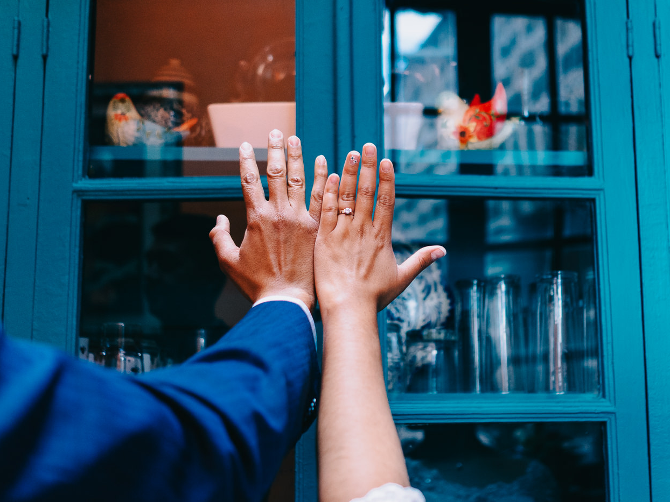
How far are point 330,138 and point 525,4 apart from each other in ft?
1.73

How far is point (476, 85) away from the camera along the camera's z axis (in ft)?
3.57

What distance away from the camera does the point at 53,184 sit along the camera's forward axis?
0.86 metres

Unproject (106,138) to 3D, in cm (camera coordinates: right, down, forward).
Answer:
(-43, -21, 95)

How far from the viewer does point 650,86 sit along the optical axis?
92 centimetres

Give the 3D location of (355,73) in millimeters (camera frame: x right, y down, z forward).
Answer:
(36, -314, 887)

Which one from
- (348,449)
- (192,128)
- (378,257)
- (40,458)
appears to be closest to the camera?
(40,458)

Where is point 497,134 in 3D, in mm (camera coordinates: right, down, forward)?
(331, -238, 1022)

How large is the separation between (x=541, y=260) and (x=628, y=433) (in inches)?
15.2

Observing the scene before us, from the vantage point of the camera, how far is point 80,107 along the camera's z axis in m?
0.88

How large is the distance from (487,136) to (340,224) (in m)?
0.49

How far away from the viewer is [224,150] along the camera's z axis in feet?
3.10

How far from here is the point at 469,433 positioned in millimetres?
892

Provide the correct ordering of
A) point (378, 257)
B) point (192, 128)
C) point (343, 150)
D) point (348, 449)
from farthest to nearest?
1. point (192, 128)
2. point (343, 150)
3. point (378, 257)
4. point (348, 449)

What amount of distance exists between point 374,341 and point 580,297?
59 centimetres

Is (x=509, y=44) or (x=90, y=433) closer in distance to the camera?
(x=90, y=433)

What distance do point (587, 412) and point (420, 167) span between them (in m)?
0.51

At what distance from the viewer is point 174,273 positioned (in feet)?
4.00

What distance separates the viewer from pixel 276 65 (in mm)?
1025

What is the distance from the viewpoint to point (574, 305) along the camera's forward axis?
38.8 inches

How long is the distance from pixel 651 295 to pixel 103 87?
3.51 ft

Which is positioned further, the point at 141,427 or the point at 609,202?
the point at 609,202

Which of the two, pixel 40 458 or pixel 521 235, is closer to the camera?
pixel 40 458
